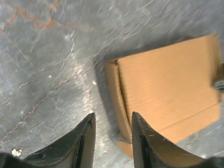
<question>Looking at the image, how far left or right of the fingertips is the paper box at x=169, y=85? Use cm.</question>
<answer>Right: 5.8 centimeters.</answer>
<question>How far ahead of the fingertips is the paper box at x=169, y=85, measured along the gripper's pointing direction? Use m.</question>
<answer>0.056 meters.</answer>
